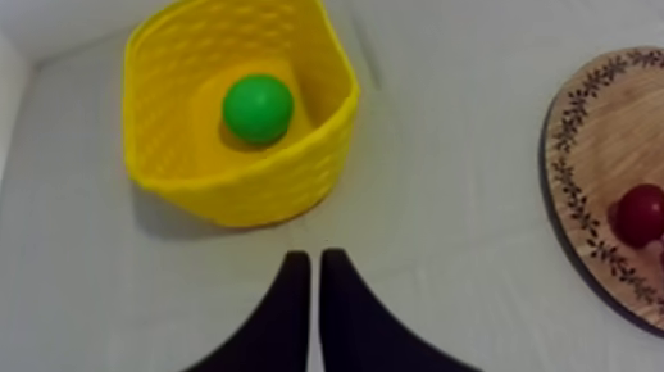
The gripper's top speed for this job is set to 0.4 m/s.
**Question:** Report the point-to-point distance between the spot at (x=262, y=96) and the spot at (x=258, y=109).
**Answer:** Roughly 1.2cm.

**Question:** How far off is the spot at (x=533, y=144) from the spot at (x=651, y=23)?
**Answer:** 26.7cm or so.

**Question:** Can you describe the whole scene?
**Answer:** A yellow basket holding a round green object sits on a pale surface. To the right, partly out of view, is a round wooden board with a dark leafy border and something red and round on it. Two dark gripper fingers reach in from the bottom edge.

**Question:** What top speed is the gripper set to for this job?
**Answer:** 0.4 m/s

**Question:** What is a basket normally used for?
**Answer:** It is normally used for holding or carrying things.

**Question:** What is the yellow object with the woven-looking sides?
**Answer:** It is an open basket.

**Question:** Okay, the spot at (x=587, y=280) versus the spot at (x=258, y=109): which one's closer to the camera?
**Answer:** It looks like the spot at (x=587, y=280) is nearer.

